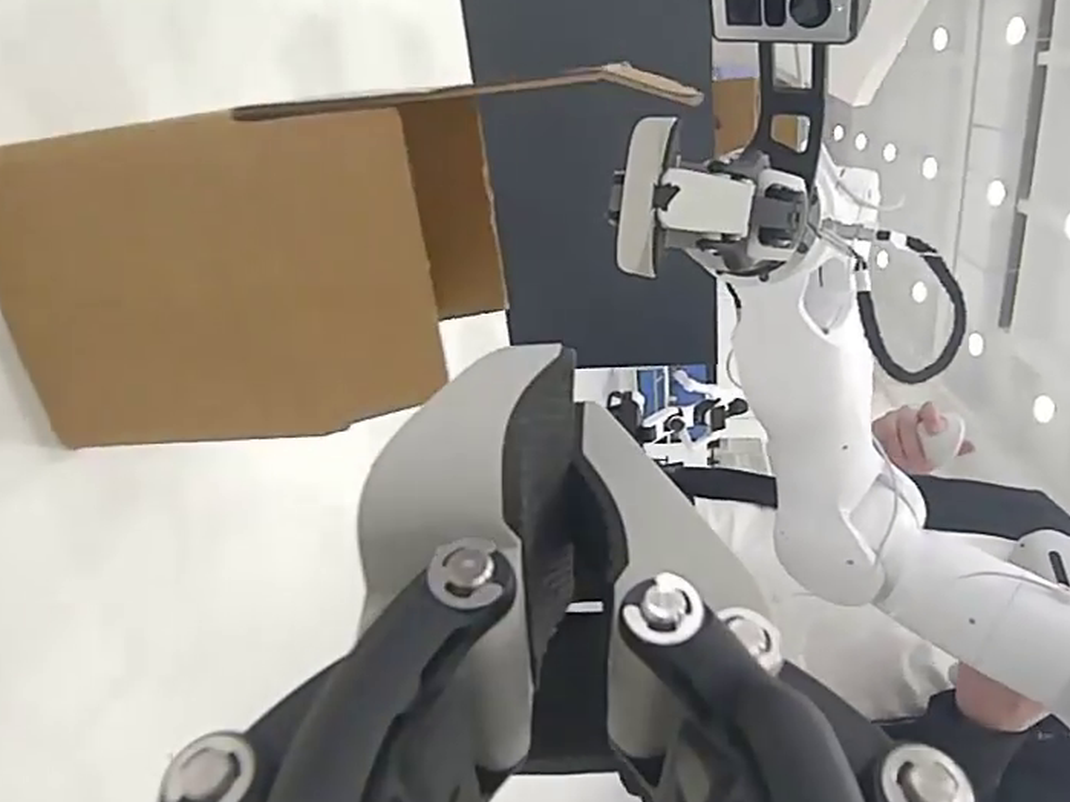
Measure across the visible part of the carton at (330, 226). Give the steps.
Real size: about 7.6 cm
Opposite edges: (316, 106), (354, 422)
Size in the image = sqrt((354 - 316)^2 + (422 - 106)^2) = 318 px
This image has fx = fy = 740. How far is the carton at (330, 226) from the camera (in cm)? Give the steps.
Depth = focal length * real size / size in the image = 740 * 7.6 / 318 = 17.7 cm
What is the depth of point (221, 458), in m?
0.275
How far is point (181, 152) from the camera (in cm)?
16.1
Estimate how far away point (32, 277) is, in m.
0.181
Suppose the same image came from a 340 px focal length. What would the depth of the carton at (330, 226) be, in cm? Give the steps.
Depth = focal length * real size / size in the image = 340 * 7.6 / 318 = 8.1 cm
